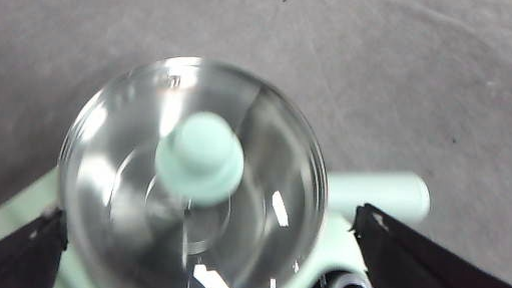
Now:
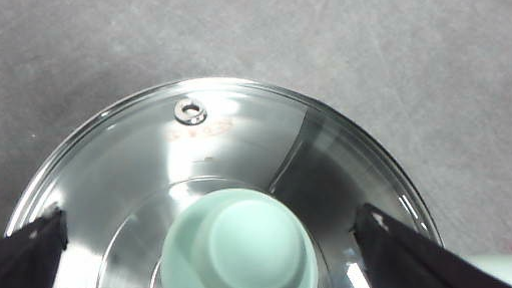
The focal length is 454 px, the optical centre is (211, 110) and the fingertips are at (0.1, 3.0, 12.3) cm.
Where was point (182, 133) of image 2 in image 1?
[166, 95]
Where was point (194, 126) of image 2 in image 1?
[174, 89]
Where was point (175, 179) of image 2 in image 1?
[164, 129]
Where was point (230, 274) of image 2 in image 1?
[194, 152]
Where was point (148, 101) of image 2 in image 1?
[144, 72]
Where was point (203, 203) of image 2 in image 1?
[181, 123]
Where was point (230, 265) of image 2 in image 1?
[194, 147]
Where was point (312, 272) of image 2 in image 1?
[239, 156]
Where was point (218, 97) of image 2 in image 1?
[189, 70]
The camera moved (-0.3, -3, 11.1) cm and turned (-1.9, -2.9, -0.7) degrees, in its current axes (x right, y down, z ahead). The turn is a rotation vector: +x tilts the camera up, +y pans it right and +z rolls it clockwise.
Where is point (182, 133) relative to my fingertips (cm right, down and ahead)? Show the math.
Match in image 1: (166, 95)
Lens distortion: small
Corrected for the turn = (166, 95) rotated by (1.9, 2.9, 0.7) degrees = (189, 80)
Parallax in y = 80 - 133 = -53 px
Pixels from centre = 80 - 110 = -30 px
Depth = (focal length · move down - pixels from centre · move ahead) / parallax = (454 · (-3) - (-30) · 11.1) / (-53) = (-1362 - (-333)) / (-53) = -1029 / (-53) = 19.4 cm
Right of the camera = (x - centre x) · depth / focal length = (182 - 211) · 19.4 / 454 = -1.2 cm
Down from the camera = (y - centre y) · depth / focal length = (133 - 110) · 19.4 / 454 = 1.0 cm
Offset = (right, down, depth) - fingertips = (-1.2, 1.0, 19.4) - (0.1, 3.0, 12.3) = (-1.3, -2.0, 7.1) cm
Would the fingertips close on that exact spot? no
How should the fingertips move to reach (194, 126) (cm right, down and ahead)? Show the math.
Match in image 1: (174, 89)
Lens distortion: small
Corrected for the turn = (174, 89) rotated by (1.9, 2.9, 0.7) degrees = (197, 74)
Parallax in y = 74 - 126 = -52 px
Pixels from centre = 74 - 110 = -36 px
Depth = (focal length · move down - pixels from centre · move ahead) / parallax = (454 · (-3) - (-36) · 11.1) / (-52) = (-1362 - (-399.6)) / (-52) = -962.4 / (-52) = 18.5 cm
Right of the camera = (x - centre x) · depth / focal length = (194 - 211) · 18.5 / 454 = -0.7 cm
Down from the camera = (y - centre y) · depth / focal length = (126 - 110) · 18.5 / 454 = 0.7 cm
Offset = (right, down, depth) - fingertips = (-0.7, 0.7, 18.5) - (0.1, 3.0, 12.3) = (-0.8, -2.3, 6.2) cm
Would the fingertips close on that exact spot? no
